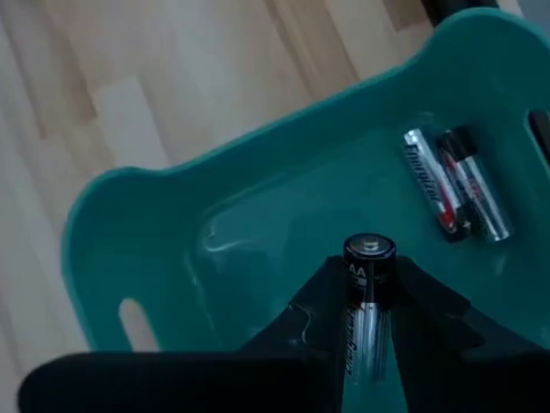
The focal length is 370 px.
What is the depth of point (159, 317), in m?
0.130
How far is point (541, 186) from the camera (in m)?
0.129
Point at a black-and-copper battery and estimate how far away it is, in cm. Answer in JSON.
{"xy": [368, 247], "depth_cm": 9.8}
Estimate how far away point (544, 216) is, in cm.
13.3
